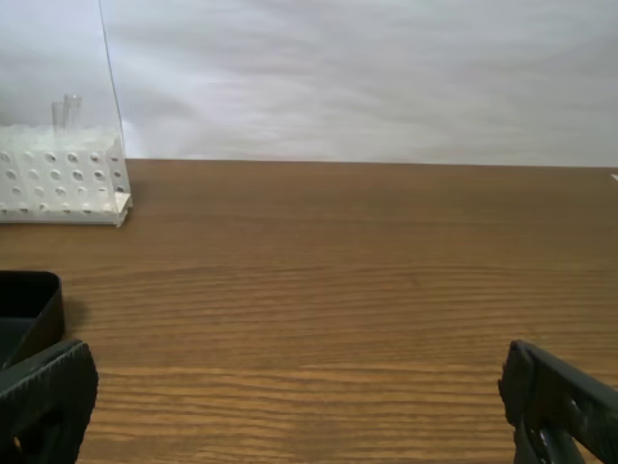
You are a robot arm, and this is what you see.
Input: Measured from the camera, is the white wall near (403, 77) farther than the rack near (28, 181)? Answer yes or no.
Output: Yes
